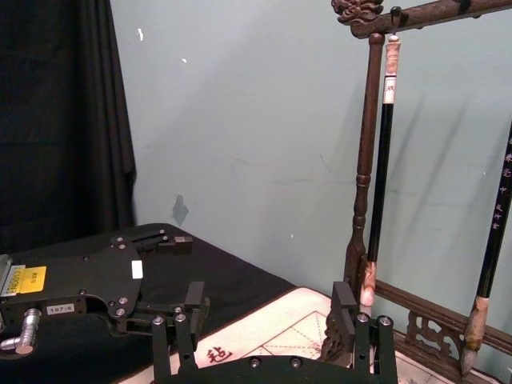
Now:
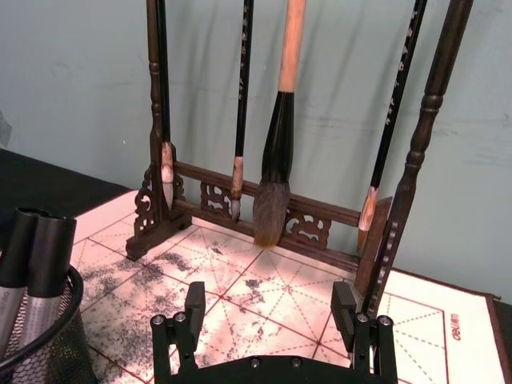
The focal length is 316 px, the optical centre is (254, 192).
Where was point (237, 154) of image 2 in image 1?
[481, 294]
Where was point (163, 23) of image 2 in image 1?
[386, 139]
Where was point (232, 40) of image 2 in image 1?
[437, 142]
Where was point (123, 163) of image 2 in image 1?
[288, 257]
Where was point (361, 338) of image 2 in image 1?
on the gripper
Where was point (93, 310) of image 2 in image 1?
out of view
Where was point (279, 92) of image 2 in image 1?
out of view
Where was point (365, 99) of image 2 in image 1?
out of view
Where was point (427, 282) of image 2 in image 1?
out of view
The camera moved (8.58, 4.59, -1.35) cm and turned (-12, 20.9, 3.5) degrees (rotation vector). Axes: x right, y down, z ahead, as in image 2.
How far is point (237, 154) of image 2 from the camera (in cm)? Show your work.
Match in image 1: (481, 294)
Lens distortion: small
Corrected for the turn = (481, 294) rotated by (12, -20.9, -3.5) degrees = (335, 206)
Disparity in x = 335 - 237 = 98 px
Pixels from centre = 335 - 254 = 81 px
Depth = (focal length × move right - pixels from centre × move ahead) / disparity = (316 × 8.58 - 81 × (-1.35)) / 98 = (2711.28 - (-109.35)) / 98 = 2820.63 / 98 = 28.8 cm
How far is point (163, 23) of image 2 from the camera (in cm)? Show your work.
Match in image 1: (386, 139)
Lens distortion: small
Corrected for the turn = (386, 139) rotated by (12, -20.9, -3.5) degrees = (262, 69)
Disparity in x = 262 - 163 = 99 px
Pixels from centre = 262 - 254 = 8 px
Depth = (focal length × move right - pixels from centre × move ahead) / disparity = (316 × 8.58 - 8 × (-1.35)) / 99 = (2711.28 - (-10.8)) / 99 = 2722.08 / 99 = 27.5 cm
